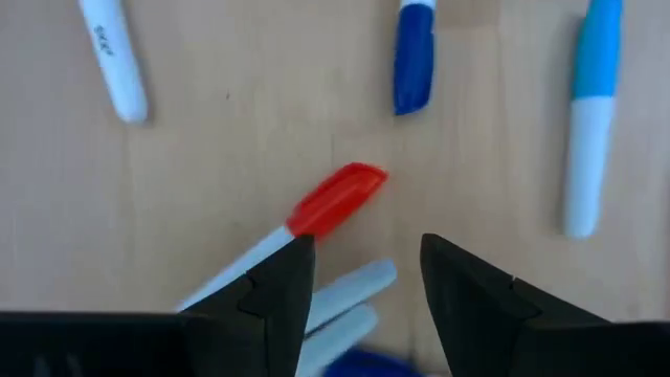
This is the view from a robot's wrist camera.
### How far should the end effector advance along its axis to be level with the blue-capped marker seen at (597, 62), in cm? Digits only.
3.4

### I need to line up with the red cap seen at (327, 207). How far sideways, in cm?
left by 1.4

### how far till the fingertips are even with the red cap seen at (327, 207)
I need it in cm. Digits only.
0.9

### The blue-capped marker seen at (597, 62) left of the gripper? Reply YES or NO.
NO.

